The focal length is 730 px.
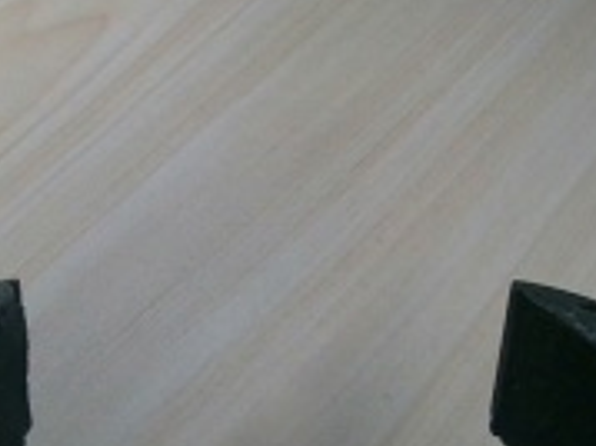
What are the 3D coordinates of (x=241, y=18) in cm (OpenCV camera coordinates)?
(-1.7, -5.9, 21.4)

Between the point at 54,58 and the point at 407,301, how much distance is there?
116 mm

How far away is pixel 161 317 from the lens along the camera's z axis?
16.0cm

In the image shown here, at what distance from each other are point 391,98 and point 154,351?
0.10 meters

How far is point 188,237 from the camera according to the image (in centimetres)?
17.2

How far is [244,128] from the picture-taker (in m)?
0.19

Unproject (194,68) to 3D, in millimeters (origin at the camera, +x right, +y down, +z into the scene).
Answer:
(-29, -42, 202)

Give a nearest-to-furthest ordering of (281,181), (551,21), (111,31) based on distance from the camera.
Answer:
(281,181) < (111,31) < (551,21)

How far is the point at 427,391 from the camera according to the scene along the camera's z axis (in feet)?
0.52

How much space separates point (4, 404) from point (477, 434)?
0.11 metres

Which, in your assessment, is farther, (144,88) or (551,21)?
(551,21)

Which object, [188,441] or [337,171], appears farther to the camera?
[337,171]

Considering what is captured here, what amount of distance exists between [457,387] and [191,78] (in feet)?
0.35

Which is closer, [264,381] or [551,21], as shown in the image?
[264,381]

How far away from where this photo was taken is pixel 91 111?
0.19 metres

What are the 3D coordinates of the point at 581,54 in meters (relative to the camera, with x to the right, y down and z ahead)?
(0.078, -0.047, 0.221)

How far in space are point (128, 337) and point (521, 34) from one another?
144 millimetres

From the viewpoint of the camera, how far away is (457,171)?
0.19 m

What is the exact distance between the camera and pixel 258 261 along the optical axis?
171 mm

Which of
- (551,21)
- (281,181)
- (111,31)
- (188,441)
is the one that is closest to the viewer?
(188,441)

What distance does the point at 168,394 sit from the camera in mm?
151

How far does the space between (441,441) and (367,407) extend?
1.6 cm

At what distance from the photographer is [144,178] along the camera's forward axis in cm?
18.0
